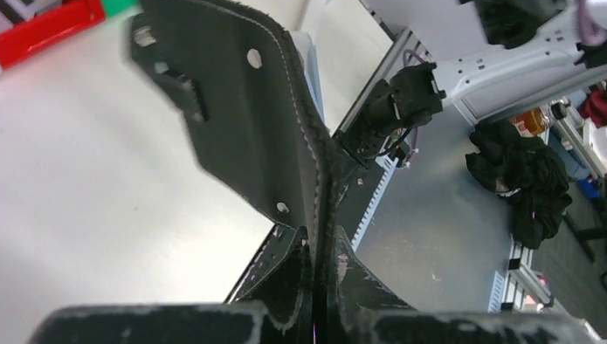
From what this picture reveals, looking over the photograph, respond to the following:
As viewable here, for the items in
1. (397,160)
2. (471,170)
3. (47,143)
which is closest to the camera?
(47,143)

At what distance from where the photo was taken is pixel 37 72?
0.406 metres

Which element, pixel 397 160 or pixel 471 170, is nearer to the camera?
pixel 397 160

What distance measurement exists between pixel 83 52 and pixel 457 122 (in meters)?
0.733

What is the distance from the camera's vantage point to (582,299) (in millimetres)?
2915

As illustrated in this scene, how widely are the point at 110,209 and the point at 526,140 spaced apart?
86.4cm

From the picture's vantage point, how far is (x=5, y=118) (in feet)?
1.243

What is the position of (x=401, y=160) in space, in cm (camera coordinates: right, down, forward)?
(18.3, -2.2, 69.7)

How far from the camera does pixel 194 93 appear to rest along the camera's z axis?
173 millimetres

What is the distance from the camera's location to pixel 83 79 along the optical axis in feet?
1.410

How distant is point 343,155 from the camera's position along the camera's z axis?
0.616 metres

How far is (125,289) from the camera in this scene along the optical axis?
39.0 cm

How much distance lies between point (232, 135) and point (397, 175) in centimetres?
55.1

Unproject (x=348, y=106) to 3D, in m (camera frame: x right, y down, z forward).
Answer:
(0.081, -0.115, 0.663)

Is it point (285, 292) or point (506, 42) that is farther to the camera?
point (506, 42)

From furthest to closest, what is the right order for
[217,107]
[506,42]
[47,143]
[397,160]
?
1. [397,160]
2. [47,143]
3. [506,42]
4. [217,107]

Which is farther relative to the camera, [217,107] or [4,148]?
[4,148]

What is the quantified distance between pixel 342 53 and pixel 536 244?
25.16 inches

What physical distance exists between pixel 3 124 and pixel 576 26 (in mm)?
620

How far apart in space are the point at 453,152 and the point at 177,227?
24.10 inches

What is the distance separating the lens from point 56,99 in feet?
1.338

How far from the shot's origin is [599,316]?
3.023m

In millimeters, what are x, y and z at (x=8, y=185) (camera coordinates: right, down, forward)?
(-272, 13, 364)
